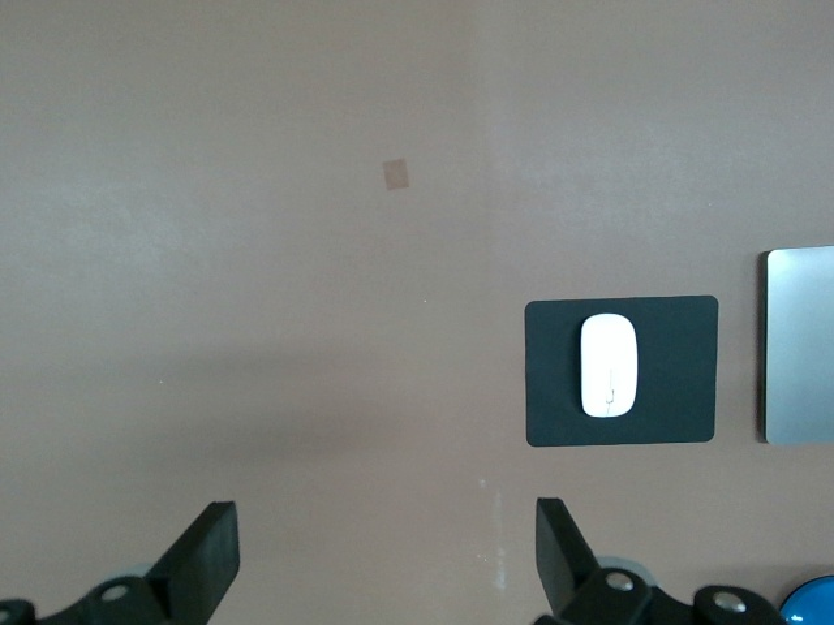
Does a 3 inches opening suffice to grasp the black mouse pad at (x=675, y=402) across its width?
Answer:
no
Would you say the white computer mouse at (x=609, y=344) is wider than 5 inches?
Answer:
no
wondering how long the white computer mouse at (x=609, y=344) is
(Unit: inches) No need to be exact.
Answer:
4
